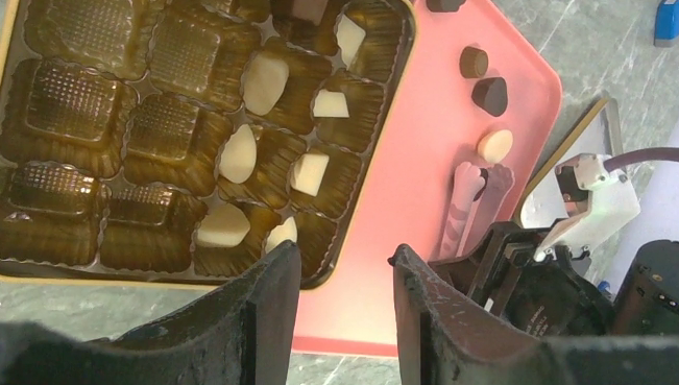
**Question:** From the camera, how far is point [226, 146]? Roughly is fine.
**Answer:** 24 centimetres

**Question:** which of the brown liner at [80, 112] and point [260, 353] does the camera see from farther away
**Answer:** the brown liner at [80, 112]

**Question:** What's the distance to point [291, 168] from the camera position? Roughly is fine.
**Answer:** 27 centimetres

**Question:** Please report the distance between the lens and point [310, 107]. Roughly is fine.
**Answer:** 25 centimetres

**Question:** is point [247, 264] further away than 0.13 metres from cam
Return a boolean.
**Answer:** true

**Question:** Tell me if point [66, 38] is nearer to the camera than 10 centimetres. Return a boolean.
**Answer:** false

